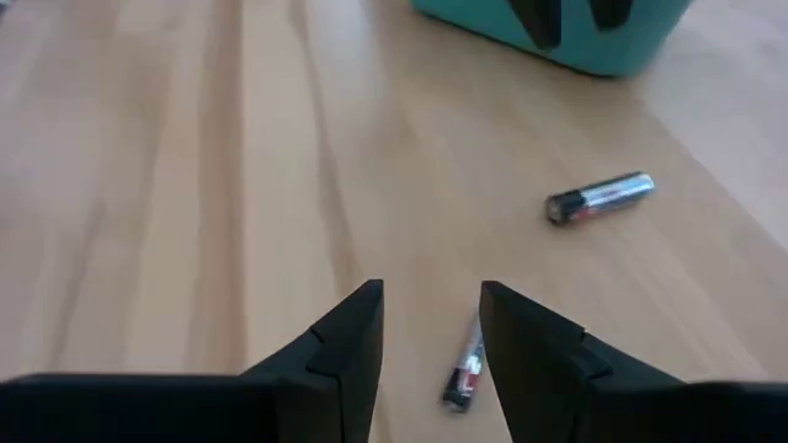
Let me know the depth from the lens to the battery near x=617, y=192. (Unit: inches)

about 7.4 inches

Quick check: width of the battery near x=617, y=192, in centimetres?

about 1.4 centimetres

